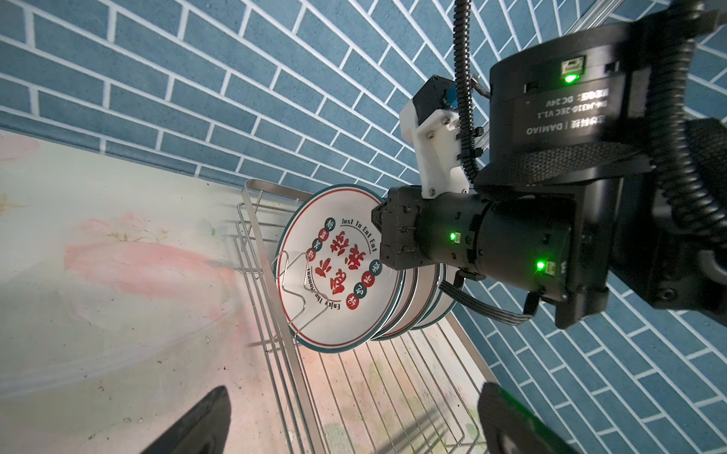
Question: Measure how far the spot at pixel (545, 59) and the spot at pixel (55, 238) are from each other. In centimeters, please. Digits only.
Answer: 42.6

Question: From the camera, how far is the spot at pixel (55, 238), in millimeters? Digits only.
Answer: 268

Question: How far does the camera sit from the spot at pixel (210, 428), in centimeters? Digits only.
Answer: 7.6

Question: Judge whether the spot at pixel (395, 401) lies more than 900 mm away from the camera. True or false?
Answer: false

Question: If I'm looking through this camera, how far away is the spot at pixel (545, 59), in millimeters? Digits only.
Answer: 93

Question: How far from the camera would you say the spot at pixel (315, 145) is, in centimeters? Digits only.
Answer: 52.9

